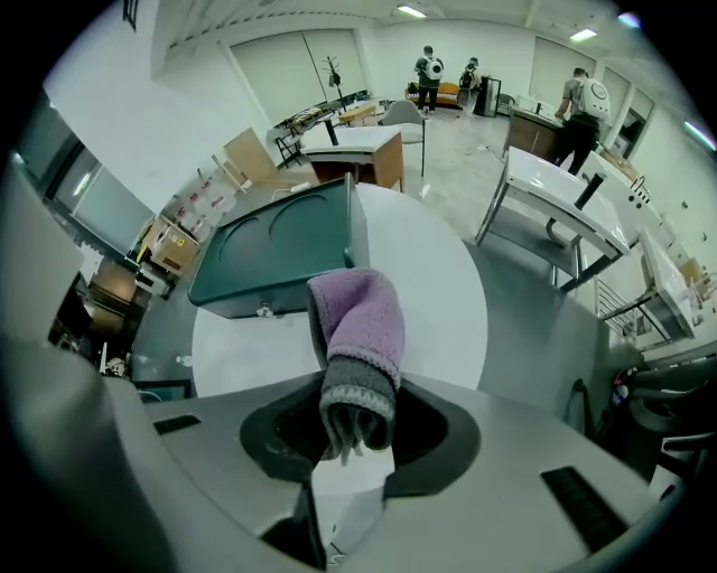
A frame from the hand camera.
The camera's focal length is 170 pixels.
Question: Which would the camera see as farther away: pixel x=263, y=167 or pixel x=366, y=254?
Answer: pixel x=263, y=167

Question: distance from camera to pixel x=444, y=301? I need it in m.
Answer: 0.172 metres

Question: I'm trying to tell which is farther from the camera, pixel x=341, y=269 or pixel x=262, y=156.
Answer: pixel x=262, y=156

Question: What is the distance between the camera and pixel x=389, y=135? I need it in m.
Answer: 0.808 metres

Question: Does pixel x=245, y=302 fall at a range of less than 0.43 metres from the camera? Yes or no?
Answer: yes

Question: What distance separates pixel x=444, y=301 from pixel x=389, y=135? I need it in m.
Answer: 1.140 metres

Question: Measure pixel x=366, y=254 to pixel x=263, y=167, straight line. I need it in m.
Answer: 3.591 metres

